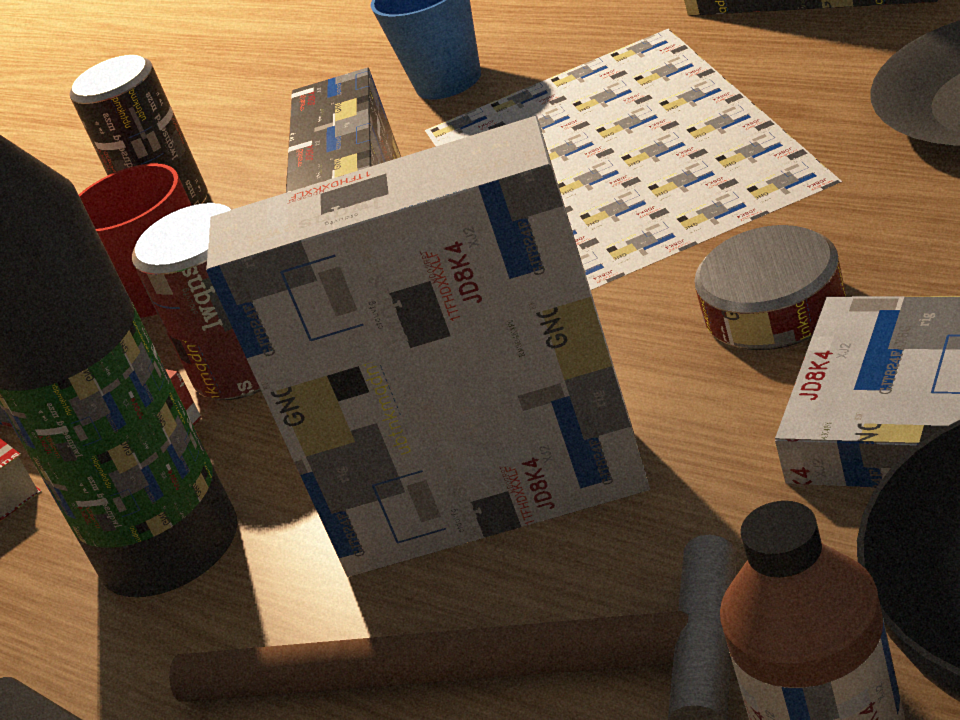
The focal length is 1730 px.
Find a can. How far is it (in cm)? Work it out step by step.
Location: (768, 286)
Opposite edges: (699, 302), (841, 273)
Apparent size = √((841 - 699)² + (302 - 273)²) = 145 px
Actual size ≈ 8.3 cm
Distance from the camera = focal length × actual size / apparent size = 1730 × 8.3 / 145 = 99.0 cm
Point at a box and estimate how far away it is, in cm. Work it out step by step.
Location: (429, 347)
Opposite edges: (267, 402), (593, 302)
Apparent size = √((593 - 267)² + (402 - 302)²) = 341 px
Actual size ≈ 17.3 cm
Distance from the camera = focal length × actual size / apparent size = 1730 × 17.3 / 341 = 87.8 cm
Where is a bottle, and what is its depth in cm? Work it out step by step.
Location: (806, 625)
Opposite edges: (725, 635), (878, 602)
Apparent size = √((878 - 725)² + (635 - 602)²) = 157 px
Actual size ≈ 6.2 cm
Distance from the camera = focal length × actual size / apparent size = 1730 × 6.2 / 157 = 68.3 cm
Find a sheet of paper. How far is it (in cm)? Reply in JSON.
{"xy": [653, 153], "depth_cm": 122.3}
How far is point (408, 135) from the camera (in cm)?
135.2
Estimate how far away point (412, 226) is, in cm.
83.3
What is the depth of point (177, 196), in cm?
122.5
